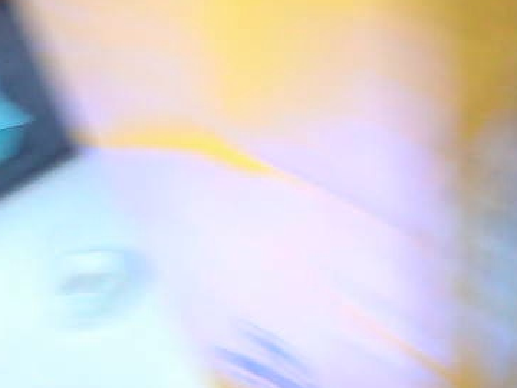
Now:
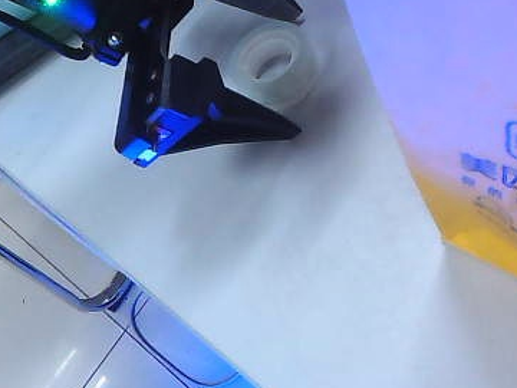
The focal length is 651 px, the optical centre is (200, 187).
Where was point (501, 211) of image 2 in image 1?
out of view
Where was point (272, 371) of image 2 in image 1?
out of view
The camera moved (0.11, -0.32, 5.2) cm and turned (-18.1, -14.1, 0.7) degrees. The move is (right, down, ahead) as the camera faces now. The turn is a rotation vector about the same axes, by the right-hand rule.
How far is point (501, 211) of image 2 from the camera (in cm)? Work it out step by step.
In image 1: out of view, so can't triangulate
Estimated depth: about 20.2 cm
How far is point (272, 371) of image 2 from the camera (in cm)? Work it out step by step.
In image 1: out of view, so can't triangulate
Estimated depth: about 29.2 cm
